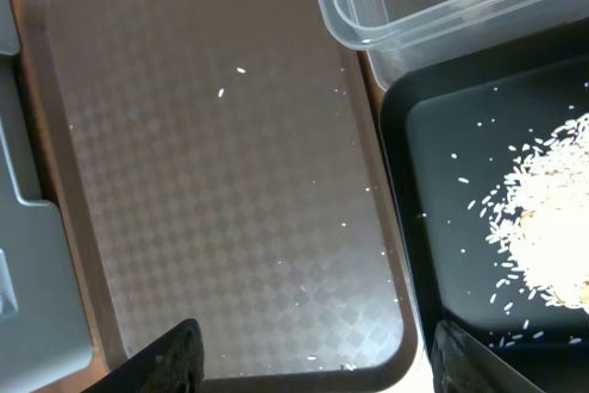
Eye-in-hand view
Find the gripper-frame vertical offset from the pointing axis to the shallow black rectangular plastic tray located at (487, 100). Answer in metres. 0.036 metres up
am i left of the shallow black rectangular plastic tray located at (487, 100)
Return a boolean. true
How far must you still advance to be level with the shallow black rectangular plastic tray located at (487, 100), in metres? 0.171 metres
